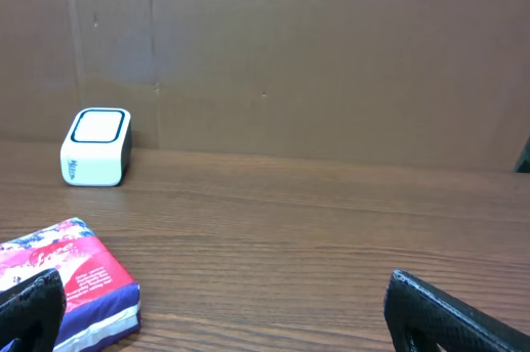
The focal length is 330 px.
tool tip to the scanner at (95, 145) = 44.7 cm
